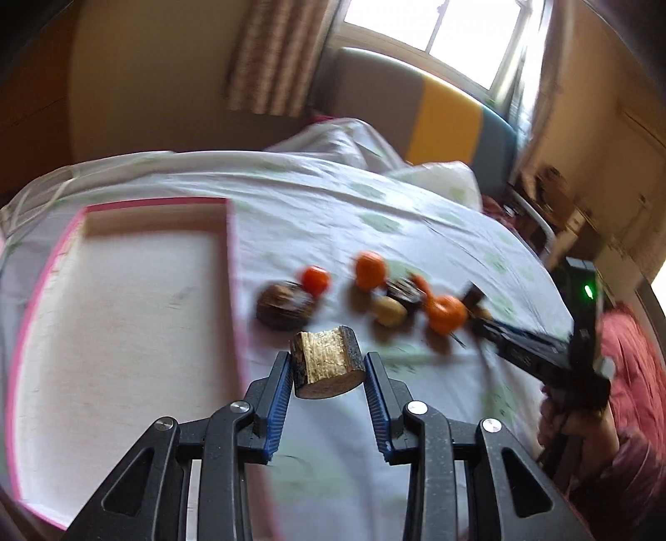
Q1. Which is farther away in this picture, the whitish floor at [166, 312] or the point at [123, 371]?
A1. whitish floor at [166, 312]

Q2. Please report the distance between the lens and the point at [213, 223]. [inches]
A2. 9.7

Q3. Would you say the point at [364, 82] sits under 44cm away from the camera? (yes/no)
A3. No

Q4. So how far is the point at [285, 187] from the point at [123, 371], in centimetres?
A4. 30.6

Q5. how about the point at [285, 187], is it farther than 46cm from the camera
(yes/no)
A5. No

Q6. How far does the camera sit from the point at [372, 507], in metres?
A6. 0.120

